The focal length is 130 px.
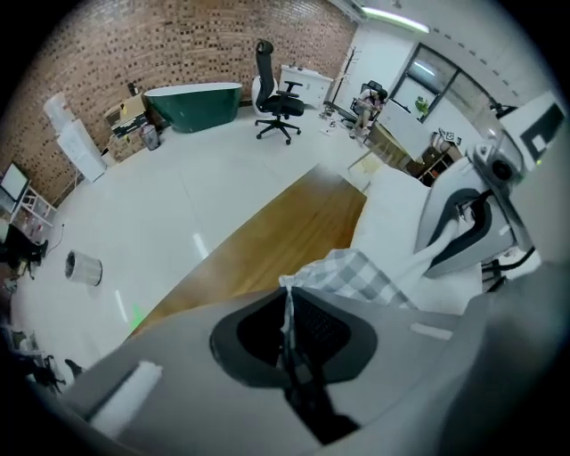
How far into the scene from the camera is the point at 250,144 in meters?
1.524

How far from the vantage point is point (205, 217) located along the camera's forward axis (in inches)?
39.16

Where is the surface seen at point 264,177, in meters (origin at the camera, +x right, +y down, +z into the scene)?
(-0.242, -0.448, 1.314)

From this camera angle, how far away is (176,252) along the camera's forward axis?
0.825 meters

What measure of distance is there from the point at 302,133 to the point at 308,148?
0.425m

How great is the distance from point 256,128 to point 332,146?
119.3 centimetres

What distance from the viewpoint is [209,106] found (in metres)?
1.292

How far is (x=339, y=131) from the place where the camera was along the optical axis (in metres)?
2.287

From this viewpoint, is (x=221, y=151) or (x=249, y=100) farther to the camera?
(x=249, y=100)

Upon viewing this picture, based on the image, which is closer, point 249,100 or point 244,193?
point 244,193

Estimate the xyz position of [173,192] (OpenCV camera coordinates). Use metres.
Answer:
(-1.090, -0.274, 1.024)

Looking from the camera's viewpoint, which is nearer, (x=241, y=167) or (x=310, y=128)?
(x=241, y=167)

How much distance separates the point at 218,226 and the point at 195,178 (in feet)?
2.028

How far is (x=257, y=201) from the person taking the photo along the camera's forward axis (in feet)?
3.823

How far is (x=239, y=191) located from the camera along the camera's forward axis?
3.862ft

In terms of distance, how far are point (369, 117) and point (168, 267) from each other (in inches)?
143.40

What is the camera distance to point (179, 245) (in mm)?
852
